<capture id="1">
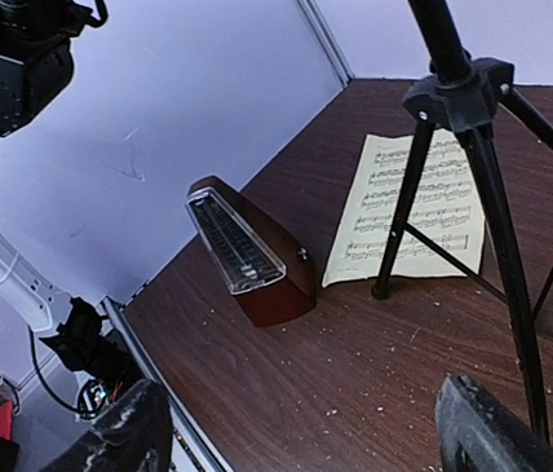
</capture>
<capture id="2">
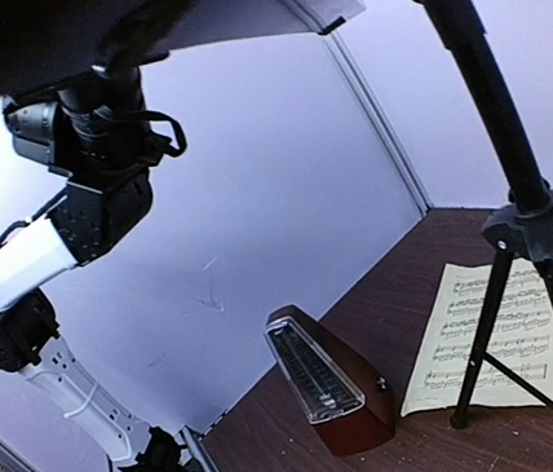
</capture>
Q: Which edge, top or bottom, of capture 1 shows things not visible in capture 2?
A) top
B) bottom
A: B)
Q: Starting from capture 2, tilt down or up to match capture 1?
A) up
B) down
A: B)
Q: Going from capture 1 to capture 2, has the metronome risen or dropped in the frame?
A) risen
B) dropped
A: B)
